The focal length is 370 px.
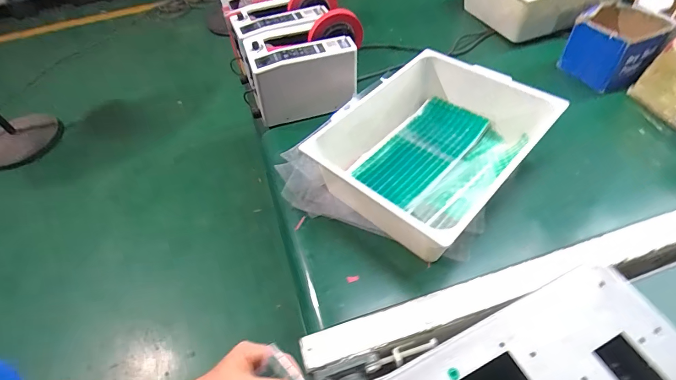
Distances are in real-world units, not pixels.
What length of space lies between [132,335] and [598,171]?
71.15 inches

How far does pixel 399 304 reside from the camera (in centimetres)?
53.7

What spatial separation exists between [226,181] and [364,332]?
1.343m

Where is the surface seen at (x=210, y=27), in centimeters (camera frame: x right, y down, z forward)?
(-85.5, -109.1, 246.8)

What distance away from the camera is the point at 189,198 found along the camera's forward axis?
68.22 inches

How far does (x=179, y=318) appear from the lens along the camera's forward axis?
1.659 metres

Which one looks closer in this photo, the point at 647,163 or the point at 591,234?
the point at 591,234

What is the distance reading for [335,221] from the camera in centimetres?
63.9

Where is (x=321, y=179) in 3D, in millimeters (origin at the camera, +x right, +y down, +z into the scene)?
(-30, -19, 677)

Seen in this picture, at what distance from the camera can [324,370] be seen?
0.491 meters

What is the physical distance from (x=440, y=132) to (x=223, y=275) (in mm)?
1298

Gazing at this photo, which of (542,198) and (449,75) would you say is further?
(449,75)

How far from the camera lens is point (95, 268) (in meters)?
1.725

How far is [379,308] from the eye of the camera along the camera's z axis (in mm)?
536

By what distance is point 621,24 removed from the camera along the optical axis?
2.602 ft

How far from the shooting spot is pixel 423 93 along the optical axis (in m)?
0.751

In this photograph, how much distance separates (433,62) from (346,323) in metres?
0.507

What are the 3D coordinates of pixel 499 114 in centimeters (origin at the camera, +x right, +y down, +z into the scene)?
(30.5, -14.2, 69.4)

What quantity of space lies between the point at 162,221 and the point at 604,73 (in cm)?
174.5

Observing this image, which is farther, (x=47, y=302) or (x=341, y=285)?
(x=47, y=302)

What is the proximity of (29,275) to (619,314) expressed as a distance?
227.4 cm

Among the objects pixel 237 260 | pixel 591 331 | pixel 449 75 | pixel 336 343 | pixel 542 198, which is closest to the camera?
pixel 591 331

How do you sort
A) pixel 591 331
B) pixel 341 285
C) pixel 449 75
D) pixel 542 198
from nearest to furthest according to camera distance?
pixel 591 331
pixel 341 285
pixel 542 198
pixel 449 75
